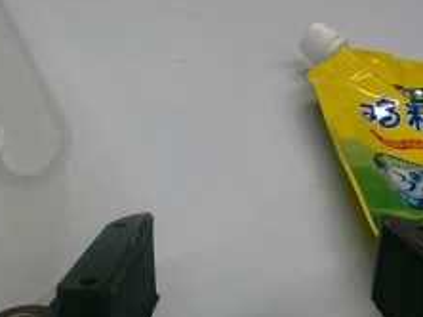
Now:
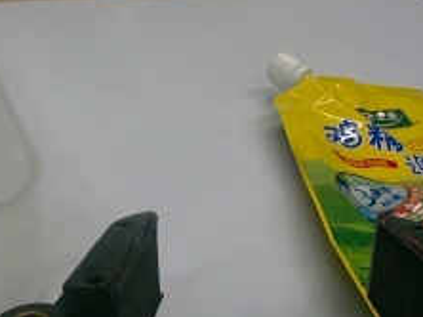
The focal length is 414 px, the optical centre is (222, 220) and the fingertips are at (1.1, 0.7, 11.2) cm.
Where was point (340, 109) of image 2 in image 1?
[377, 86]
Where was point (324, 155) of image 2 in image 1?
[361, 134]
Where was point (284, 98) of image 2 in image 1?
[319, 71]
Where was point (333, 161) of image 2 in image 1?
[371, 141]
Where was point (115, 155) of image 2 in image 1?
[139, 126]
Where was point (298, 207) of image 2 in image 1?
[333, 188]
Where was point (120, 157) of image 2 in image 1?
[145, 129]
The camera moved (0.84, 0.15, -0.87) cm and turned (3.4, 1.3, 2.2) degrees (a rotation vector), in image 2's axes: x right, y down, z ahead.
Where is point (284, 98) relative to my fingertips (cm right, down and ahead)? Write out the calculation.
In image 1: (319, 71)
Lens distortion: small
Corrected for the turn = (319, 71) rotated by (-3.4, -1.3, -2.2) degrees = (302, 96)
Shift in x = 302 − 284 = 18 px
Pixels from centre = 302 − 222 = 80 px
Depth = (focal length × move right − pixels from centre × move ahead) / shift = (414 × 0.84 − 80 × (-0.87)) / 18 = (347.76 − (-69.6)) / 18 = 417.36 / 18 = 23.2 cm
Right of the camera = (x − centre x) × depth / focal length = (284 − 222) × 23.2 / 414 = 3.5 cm
Down from the camera = (y − centre y) × depth / focal length = (98 − 220) × 23.2 / 414 = -6.8 cm
From the fingertips = (right, down, depth) − fingertips = (3.5, -6.8, 23.2) − (1.1, 0.7, 11.2) = (2.4, -7.5, 12.0) cm
Between the fingers? no
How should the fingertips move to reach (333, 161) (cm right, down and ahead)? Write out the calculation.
In image 1: (371, 141)
Lens distortion: small
Corrected for the turn = (371, 141) rotated by (-3.4, -1.3, -2.2) degrees = (356, 161)
Shift in x = 356 − 333 = 23 px
Pixels from centre = 356 − 222 = 134 px
Depth = (focal length × move right − pixels from centre × move ahead) / shift = (414 × 0.84 − 134 × (-0.87)) / 23 = (347.76 − (-116.58)) / 23 = 464.34 / 23 = 20.2 cm
Right of the camera = (x − centre x) × depth / focal length = (333 − 222) × 20.2 / 414 = 5.4 cm
Down from the camera = (y − centre y) × depth / focal length = (161 − 220) × 20.2 / 414 = -2.9 cm
From the fingertips = (right, down, depth) − fingertips = (5.4, -2.9, 20.2) − (1.1, 0.7, 11.2) = (4.3, -3.6, 9.0) cm
Between the fingers? no
